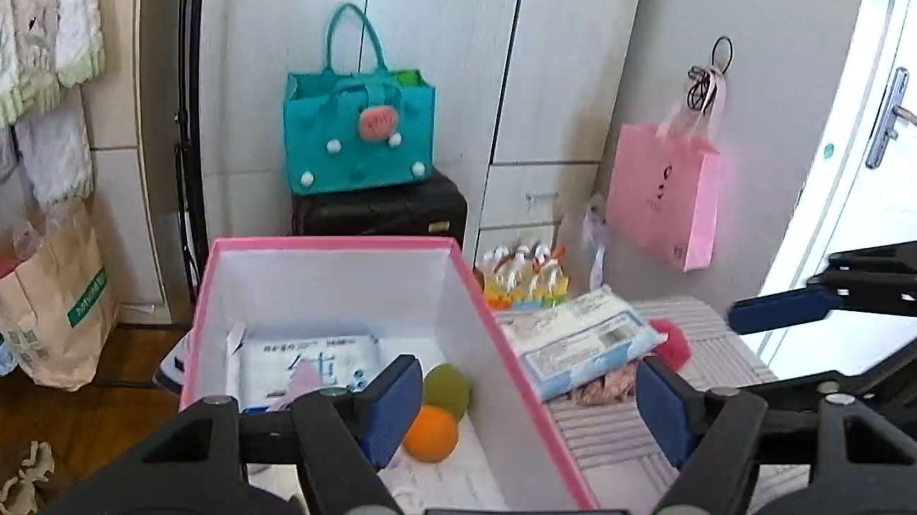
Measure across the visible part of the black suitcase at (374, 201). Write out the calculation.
Actual span ~ 36.3 cm
Endpoints: (292, 197), (467, 207)
Span in pixels = sqrt((467 - 292)**2 + (207 - 197)**2) = 175 px
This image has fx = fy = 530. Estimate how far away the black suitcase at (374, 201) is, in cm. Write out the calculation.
Distance = focal length * actual span / span in pixels = 530 * 36.3 / 175 = 109.9 cm
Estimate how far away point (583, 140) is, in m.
1.430
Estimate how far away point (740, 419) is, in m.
0.090
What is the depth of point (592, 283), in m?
1.466
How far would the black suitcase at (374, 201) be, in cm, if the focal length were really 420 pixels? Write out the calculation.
Distance = focal length * actual span / span in pixels = 420 * 36.3 / 175 = 87.1 cm
